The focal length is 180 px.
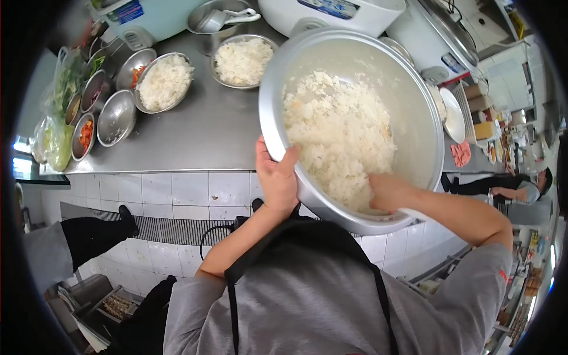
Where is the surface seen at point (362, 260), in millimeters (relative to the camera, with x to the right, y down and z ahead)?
(100, 123, 229)

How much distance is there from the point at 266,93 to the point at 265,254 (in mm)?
248

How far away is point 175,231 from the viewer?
1.115m

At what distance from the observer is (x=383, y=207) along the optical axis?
29.7 cm

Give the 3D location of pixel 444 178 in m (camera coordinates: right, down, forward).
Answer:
(1.829, 0.035, 1.645)

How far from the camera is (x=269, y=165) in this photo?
252mm

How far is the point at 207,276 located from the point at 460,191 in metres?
2.926

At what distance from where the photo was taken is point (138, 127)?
1.170 ft

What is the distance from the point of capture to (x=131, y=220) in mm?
1013

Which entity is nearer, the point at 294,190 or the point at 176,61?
the point at 294,190

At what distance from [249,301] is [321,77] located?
1.650ft

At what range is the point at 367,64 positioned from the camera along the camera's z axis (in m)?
0.405

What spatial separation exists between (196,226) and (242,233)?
1137 mm

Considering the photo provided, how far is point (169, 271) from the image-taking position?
1.041m

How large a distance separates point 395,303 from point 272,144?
26.3 cm

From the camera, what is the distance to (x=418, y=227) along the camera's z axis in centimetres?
157.8

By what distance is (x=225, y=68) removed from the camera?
345 mm

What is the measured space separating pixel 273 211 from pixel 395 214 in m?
0.232

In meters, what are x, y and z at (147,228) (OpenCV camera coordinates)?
(-1.163, 0.421, 1.064)
